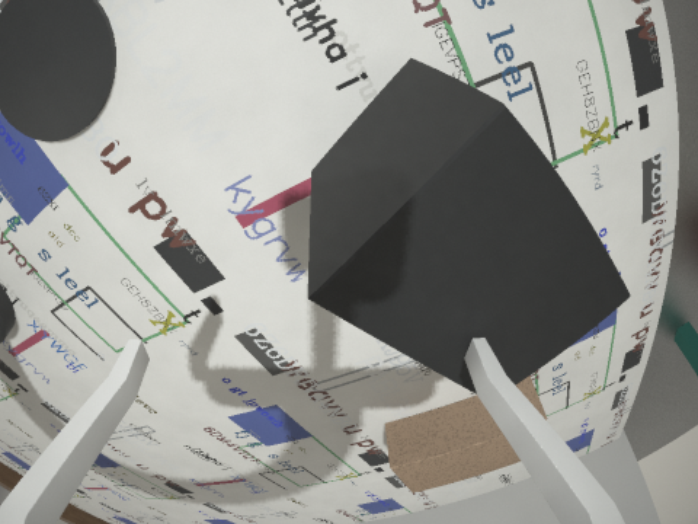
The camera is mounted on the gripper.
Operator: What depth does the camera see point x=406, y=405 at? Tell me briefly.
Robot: 30.9 centimeters from the camera.
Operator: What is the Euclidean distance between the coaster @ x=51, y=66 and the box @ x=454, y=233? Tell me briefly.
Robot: Just about 19.4 centimeters.
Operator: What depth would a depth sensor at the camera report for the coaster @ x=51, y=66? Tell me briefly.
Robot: Depth: 12.7 centimeters.
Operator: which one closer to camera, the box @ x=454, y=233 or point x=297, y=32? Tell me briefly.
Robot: Going with the box @ x=454, y=233.
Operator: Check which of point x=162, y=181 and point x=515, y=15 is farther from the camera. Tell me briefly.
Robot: It would be point x=162, y=181.
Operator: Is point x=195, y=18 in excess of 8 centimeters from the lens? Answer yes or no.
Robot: Yes
